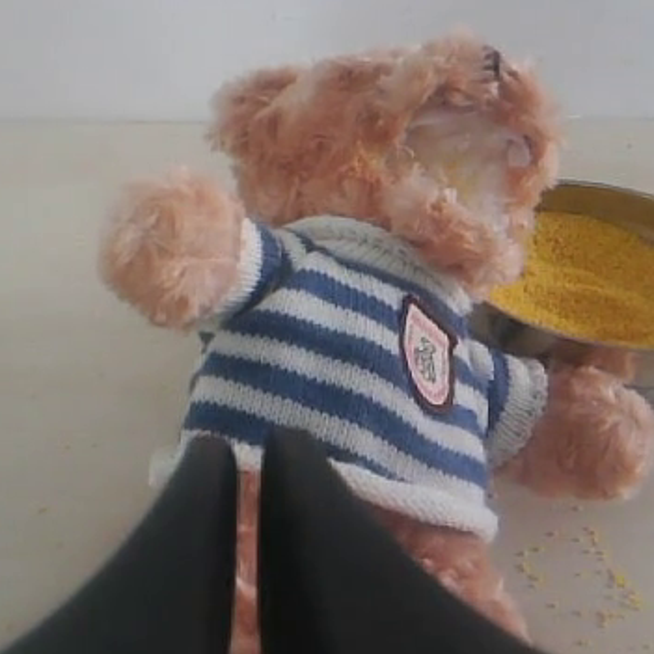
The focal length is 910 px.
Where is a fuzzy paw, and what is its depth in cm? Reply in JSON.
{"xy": [593, 448], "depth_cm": 32.5}
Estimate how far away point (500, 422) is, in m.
0.329
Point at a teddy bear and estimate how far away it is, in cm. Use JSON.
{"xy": [394, 170], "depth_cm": 32.0}
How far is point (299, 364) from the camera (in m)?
0.256
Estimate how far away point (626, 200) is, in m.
0.454
